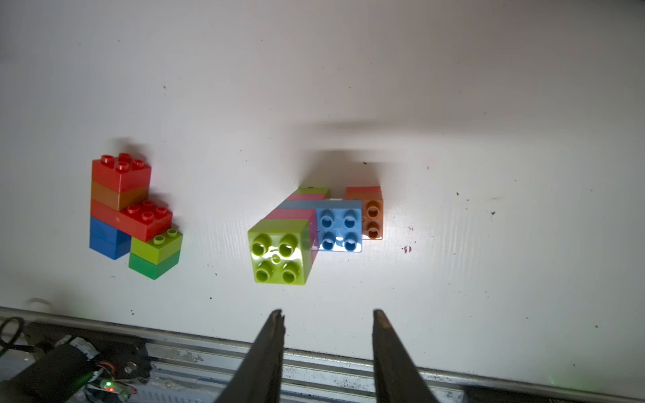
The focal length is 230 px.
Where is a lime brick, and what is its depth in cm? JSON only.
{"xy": [162, 247], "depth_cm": 23.0}
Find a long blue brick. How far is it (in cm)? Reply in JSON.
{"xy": [101, 230], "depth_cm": 23.1}
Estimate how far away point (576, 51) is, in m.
0.162
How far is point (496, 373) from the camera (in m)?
0.238
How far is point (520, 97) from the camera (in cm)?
17.4
